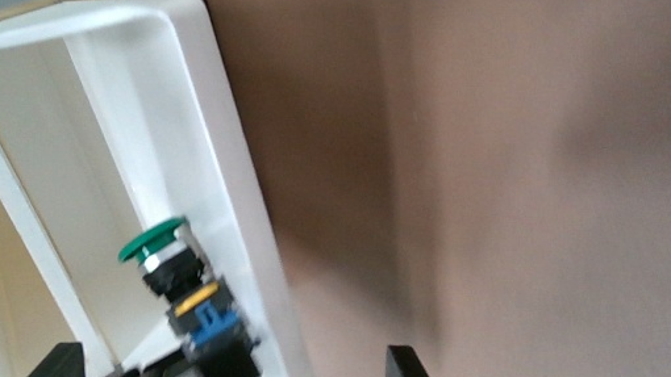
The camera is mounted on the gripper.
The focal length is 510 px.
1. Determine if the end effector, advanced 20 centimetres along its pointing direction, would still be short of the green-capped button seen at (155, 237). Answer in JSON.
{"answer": false}
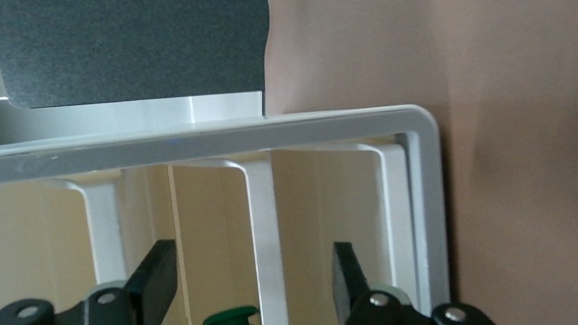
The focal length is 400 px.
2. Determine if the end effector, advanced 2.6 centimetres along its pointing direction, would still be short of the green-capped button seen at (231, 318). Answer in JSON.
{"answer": true}
